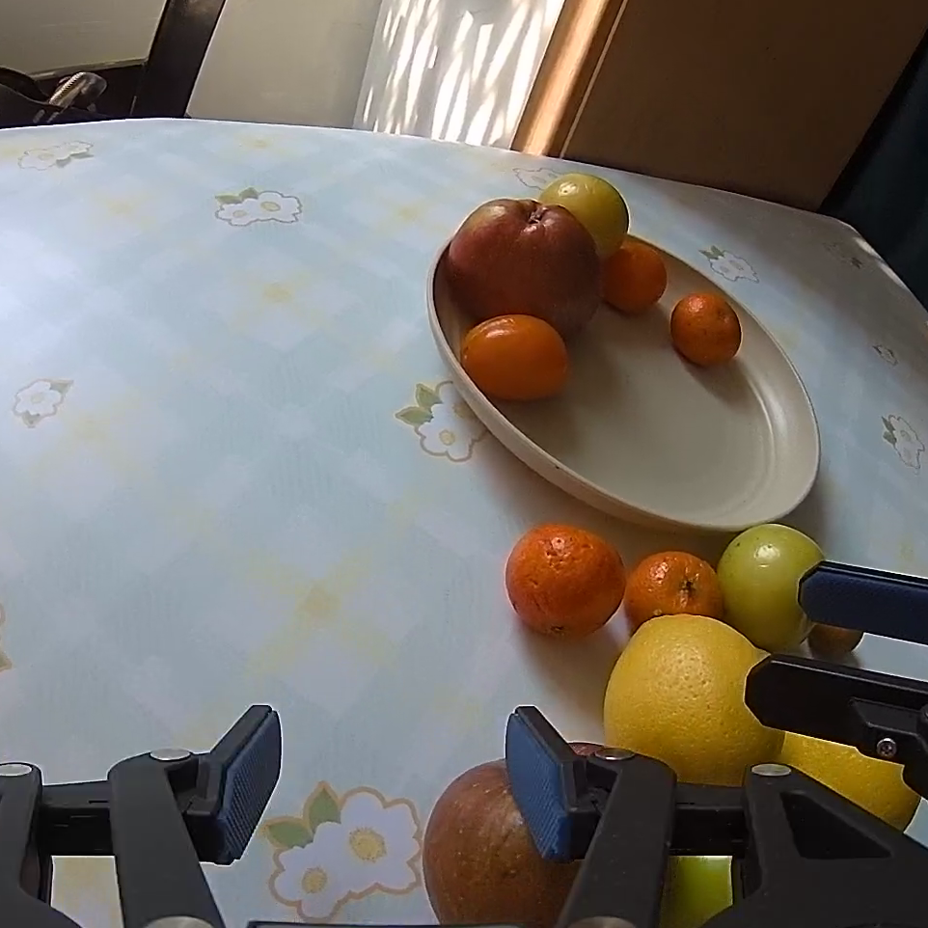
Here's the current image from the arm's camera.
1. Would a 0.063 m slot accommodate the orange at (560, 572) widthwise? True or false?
True.
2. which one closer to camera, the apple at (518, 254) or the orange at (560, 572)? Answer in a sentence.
Pretty sure it's the orange.
